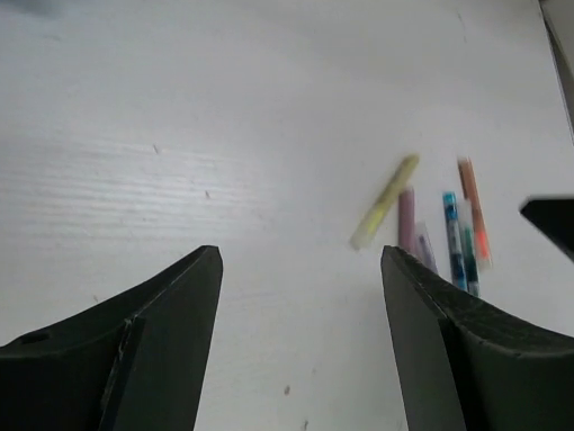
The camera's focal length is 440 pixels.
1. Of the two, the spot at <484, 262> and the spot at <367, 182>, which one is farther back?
the spot at <484, 262>
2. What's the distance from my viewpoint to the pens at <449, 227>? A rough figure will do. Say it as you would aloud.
forty-one centimetres
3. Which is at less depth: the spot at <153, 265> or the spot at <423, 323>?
the spot at <423, 323>
